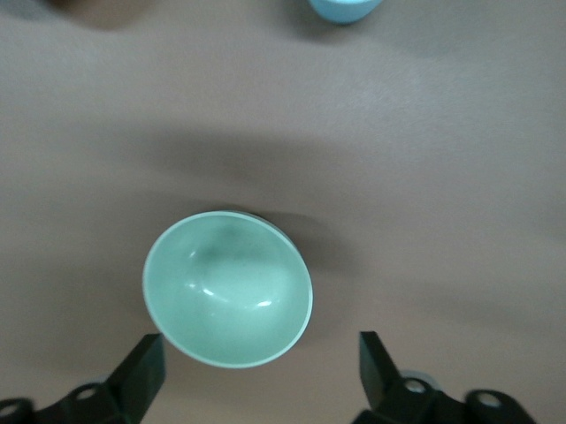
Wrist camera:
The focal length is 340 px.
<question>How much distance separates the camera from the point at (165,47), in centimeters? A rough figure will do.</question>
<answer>28 cm</answer>
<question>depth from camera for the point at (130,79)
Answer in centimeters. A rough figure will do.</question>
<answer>29 cm</answer>
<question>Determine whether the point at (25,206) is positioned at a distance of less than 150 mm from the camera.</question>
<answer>No</answer>
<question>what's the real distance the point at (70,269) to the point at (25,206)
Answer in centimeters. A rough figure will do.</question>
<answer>7 cm</answer>
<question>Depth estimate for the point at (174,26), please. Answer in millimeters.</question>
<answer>272 mm</answer>
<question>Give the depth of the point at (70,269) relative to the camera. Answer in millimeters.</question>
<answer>337 mm</answer>
